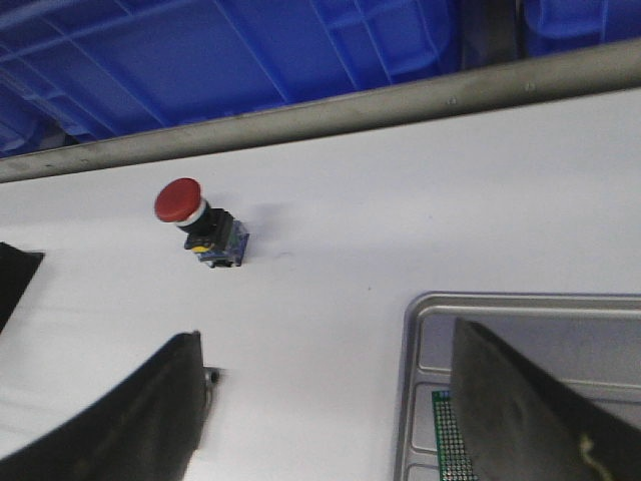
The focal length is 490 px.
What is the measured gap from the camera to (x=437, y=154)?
381mm

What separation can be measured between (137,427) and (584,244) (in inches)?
11.46

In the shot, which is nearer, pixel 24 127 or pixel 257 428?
pixel 257 428

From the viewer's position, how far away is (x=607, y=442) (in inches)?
2.65

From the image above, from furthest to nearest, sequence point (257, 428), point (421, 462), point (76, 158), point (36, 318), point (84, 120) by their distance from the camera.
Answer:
1. point (76, 158)
2. point (84, 120)
3. point (36, 318)
4. point (257, 428)
5. point (421, 462)

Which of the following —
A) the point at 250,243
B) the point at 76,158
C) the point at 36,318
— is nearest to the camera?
the point at 250,243

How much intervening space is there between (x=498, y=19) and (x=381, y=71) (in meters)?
0.094

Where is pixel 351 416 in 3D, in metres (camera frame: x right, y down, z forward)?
(0.020, 0.112, 0.296)

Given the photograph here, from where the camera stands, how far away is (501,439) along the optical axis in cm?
8.9

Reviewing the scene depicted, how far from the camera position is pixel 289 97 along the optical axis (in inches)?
16.82

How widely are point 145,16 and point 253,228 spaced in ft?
0.585

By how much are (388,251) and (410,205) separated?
0.132 feet

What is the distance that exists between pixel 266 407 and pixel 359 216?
152 mm

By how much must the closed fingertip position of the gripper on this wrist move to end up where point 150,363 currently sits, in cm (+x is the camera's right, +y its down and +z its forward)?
(-3.5, -0.6, -2.0)

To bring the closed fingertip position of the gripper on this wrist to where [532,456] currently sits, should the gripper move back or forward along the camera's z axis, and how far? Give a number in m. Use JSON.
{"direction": "back", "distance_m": 0.040}

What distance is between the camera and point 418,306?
308mm

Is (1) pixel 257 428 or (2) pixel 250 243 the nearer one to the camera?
(1) pixel 257 428

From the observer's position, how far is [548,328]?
0.913ft

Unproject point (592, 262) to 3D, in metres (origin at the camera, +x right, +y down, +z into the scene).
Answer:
(0.161, 0.019, 0.292)

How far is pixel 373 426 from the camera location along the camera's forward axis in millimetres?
288

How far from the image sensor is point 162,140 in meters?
0.501

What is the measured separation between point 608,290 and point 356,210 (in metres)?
0.175

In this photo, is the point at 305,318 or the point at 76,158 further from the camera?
the point at 76,158

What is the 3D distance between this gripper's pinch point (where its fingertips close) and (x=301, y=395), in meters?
0.212

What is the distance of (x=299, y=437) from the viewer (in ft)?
0.987

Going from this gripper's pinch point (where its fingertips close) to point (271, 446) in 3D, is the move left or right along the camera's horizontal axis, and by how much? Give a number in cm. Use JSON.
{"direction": "left", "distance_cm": 3.1}

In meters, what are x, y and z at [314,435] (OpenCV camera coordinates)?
(-0.001, 0.124, 0.298)
